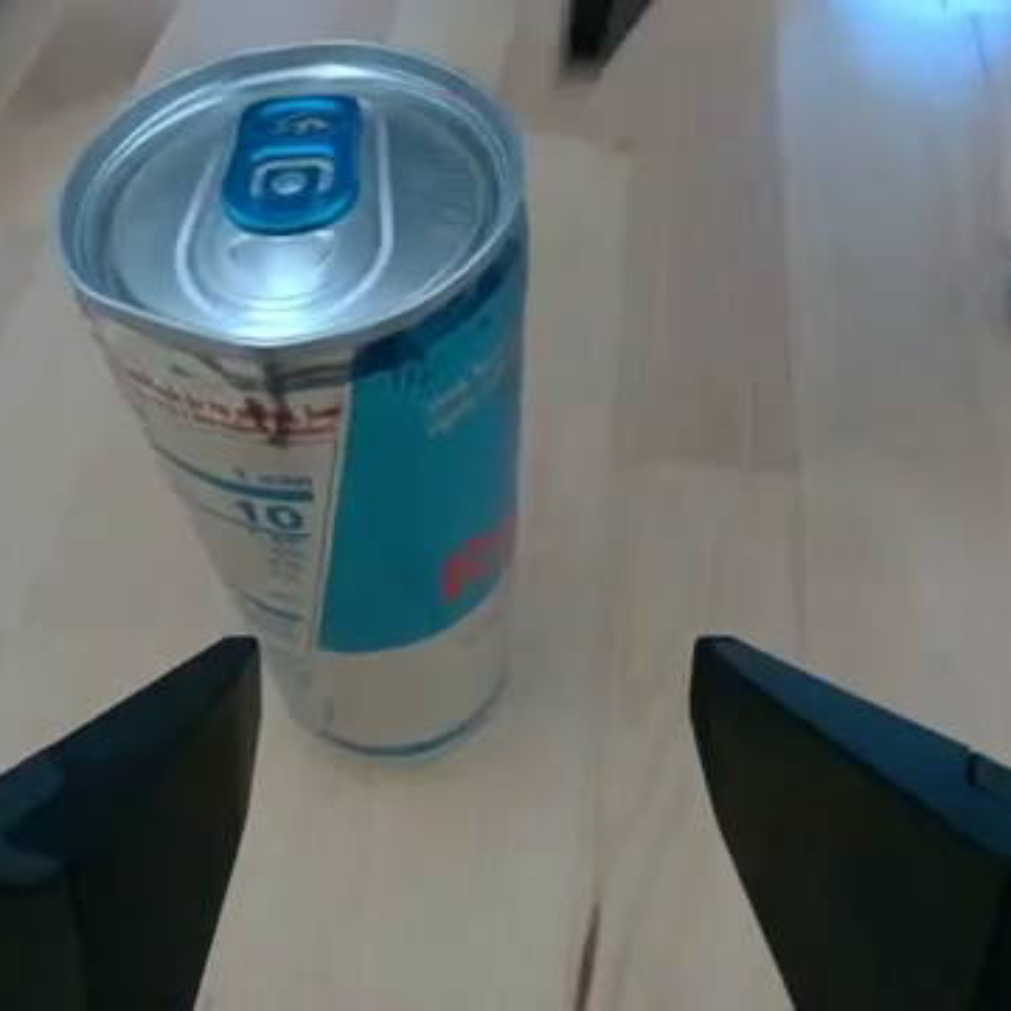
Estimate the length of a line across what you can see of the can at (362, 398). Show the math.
True size ≈ 5.0 cm
Endpoints: (127, 398), (520, 398)
Apparent size = 520 − 127 = 393 px
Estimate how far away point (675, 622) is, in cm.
21.1
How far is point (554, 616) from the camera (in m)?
0.214
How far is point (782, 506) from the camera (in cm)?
22.5
